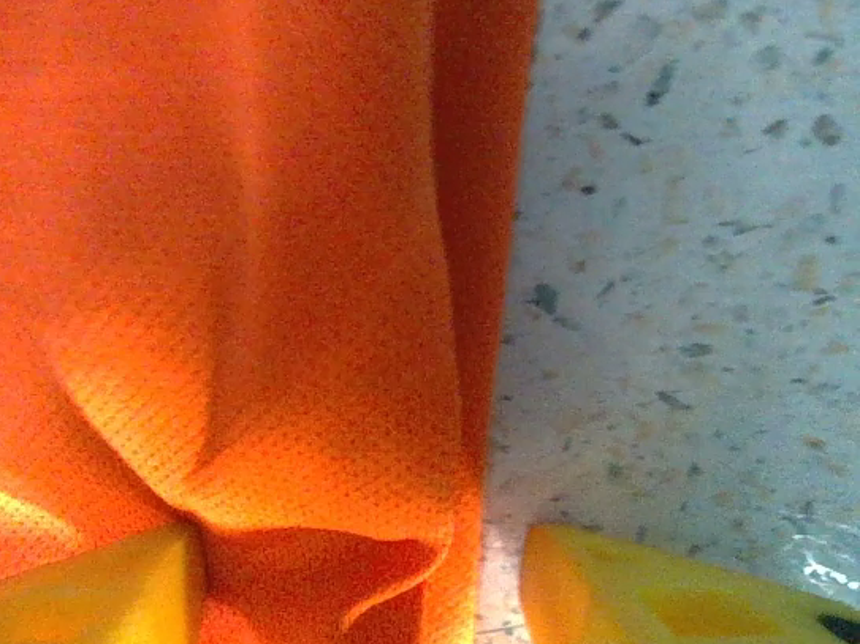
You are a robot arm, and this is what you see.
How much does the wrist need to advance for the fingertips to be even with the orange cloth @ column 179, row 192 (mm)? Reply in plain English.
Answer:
The forward offset of the orange cloth @ column 179, row 192 from the gripper's fingertips along the gripper's pointing direction is 16 mm.
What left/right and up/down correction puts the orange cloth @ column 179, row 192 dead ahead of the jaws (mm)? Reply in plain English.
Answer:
The in-plane displacement between the gripper axis and the orange cloth @ column 179, row 192 amounts to 25 mm left and 51 mm up.
